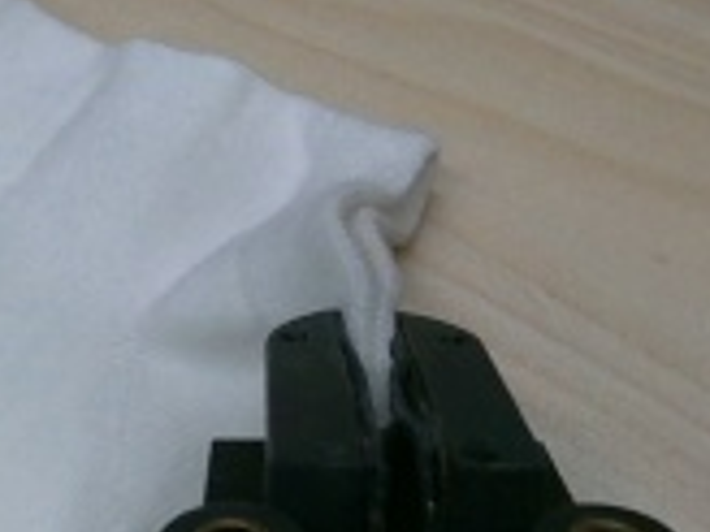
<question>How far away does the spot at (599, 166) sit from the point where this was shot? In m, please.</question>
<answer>0.143</answer>
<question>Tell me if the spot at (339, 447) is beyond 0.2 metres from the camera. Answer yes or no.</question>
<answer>No.</answer>
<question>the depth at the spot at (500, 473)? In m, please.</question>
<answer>0.072</answer>
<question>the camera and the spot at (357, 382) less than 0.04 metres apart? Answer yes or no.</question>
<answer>No.</answer>
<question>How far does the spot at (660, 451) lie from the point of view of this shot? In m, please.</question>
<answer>0.117</answer>
